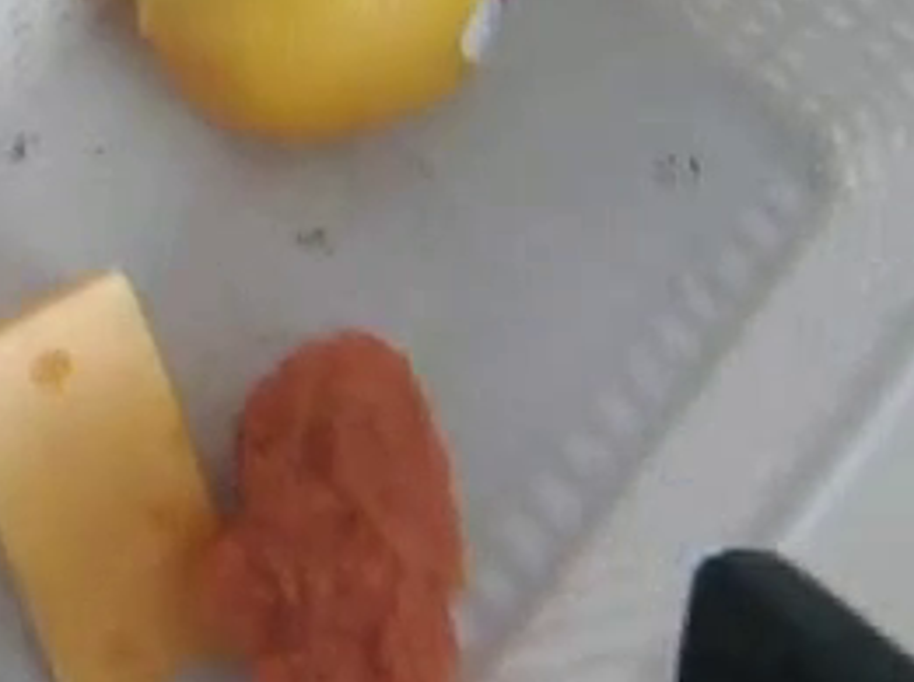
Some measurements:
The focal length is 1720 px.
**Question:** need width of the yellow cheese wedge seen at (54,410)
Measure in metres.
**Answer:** around 0.032 m

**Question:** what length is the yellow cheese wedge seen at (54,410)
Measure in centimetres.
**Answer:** around 6.2 cm

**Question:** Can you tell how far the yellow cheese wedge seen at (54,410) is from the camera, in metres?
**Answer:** around 0.255 m

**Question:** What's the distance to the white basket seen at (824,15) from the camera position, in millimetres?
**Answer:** around 299 mm

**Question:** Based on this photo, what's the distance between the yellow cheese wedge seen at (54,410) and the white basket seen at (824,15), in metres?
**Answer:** around 0.150 m

